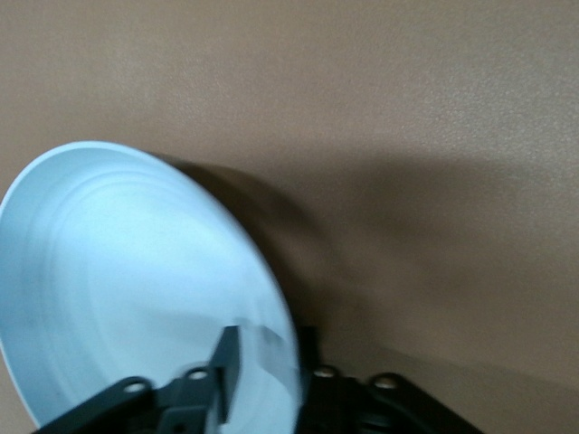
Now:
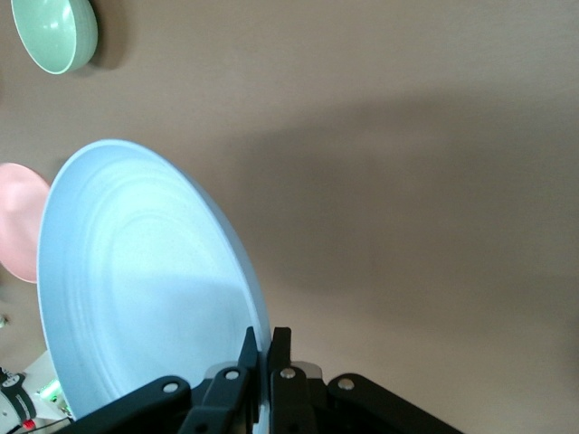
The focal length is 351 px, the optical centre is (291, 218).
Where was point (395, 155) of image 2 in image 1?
[152, 97]
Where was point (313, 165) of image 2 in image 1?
[29, 91]
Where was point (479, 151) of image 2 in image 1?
[294, 119]
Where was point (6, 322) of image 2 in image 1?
out of view
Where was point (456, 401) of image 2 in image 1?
out of view
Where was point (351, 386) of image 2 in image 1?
on the gripper
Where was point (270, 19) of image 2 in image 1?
out of view
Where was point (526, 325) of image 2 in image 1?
out of view
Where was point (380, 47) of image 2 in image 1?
out of view
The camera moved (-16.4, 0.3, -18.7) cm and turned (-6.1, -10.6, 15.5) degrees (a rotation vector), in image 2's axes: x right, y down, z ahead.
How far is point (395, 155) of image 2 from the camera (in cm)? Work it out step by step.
Same point in image 1: (152, 97)
Lens distortion: small
Without the rotation = (152, 97) rotated by (6.1, 10.6, -15.5) degrees = (188, 96)
Parallax in x = 188 - 395 = -207 px
Pixels from centre = 188 - 291 = -103 px
Depth = (focal length * move right - pixels from centre * move ahead) / parallax = (351 * (-16.4) - (-103) * (-18.7)) / (-207) = (-5756.4 - 1926.1) / (-207) = -7682.5 / (-207) = 37.1 cm
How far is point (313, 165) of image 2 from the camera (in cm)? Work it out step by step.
Same point in image 1: (29, 91)
Lens distortion: small
Without the rotation = (29, 91) rotated by (6.1, 10.6, -15.5) degrees = (86, 127)
Parallax in x = 86 - 313 = -227 px
Pixels from centre = 86 - 291 = -205 px
Depth = (focal length * move right - pixels from centre * move ahead) / parallax = (351 * (-16.4) - (-205) * (-18.7)) / (-227) = (-5756.4 - 3833.5) / (-227) = -9589.9 / (-227) = 42.2 cm
